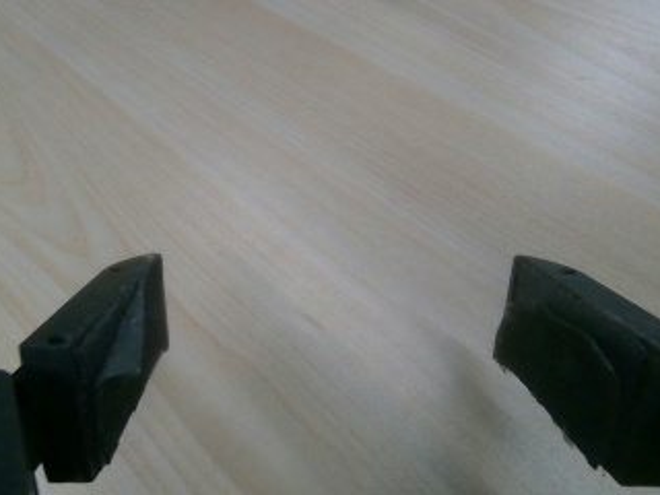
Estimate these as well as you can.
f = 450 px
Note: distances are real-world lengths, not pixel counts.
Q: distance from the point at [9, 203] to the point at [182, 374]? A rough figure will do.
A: Approx. 4 inches
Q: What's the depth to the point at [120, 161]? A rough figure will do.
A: Approx. 6 inches
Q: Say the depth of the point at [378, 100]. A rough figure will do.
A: Approx. 7 inches
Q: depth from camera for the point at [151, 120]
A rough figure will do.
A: Approx. 7 inches
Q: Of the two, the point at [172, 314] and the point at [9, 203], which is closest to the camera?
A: The point at [172, 314]
